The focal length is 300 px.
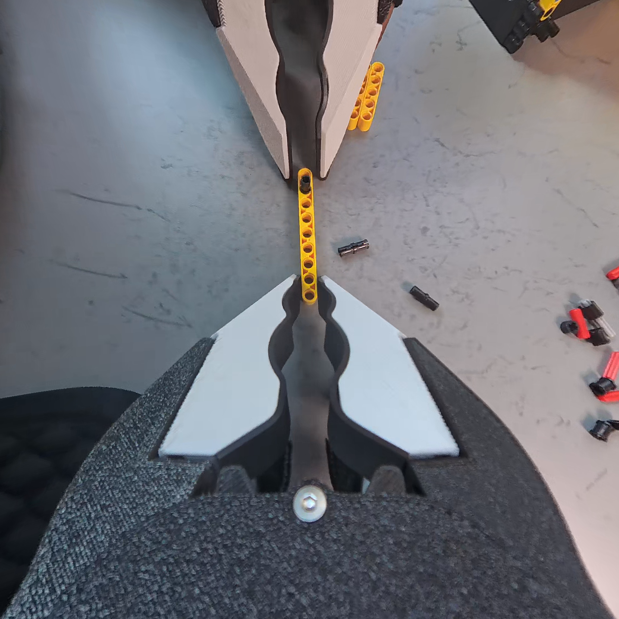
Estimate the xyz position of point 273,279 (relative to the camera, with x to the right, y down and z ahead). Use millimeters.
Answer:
(-19, -15, 156)

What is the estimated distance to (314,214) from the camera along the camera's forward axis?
0.16m

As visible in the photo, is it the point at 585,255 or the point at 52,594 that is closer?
the point at 52,594

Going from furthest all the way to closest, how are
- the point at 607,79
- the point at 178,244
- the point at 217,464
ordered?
the point at 607,79, the point at 178,244, the point at 217,464

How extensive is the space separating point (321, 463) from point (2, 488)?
0.12m

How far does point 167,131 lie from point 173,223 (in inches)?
2.11

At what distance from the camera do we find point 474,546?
4.6 cm

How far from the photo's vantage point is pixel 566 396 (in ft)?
0.51

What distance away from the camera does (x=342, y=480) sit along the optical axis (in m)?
0.14

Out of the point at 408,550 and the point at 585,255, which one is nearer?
the point at 408,550

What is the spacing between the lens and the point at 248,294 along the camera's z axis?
15.4 centimetres

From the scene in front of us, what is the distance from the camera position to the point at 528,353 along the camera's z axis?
6.21 inches

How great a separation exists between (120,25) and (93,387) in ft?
0.66

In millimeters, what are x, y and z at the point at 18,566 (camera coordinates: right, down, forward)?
(-106, 93, 111)

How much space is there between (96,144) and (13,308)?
0.305ft

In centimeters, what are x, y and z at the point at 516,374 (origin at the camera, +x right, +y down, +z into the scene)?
(10.8, 3.4, 15.5)

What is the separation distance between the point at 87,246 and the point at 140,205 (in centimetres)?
3.3

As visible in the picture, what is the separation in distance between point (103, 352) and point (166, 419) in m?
0.10

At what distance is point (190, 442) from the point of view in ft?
0.21

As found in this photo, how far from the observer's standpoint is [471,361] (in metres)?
0.15

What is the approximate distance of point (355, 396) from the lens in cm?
7.6

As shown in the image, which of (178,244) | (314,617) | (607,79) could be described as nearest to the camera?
(314,617)

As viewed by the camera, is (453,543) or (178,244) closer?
(453,543)
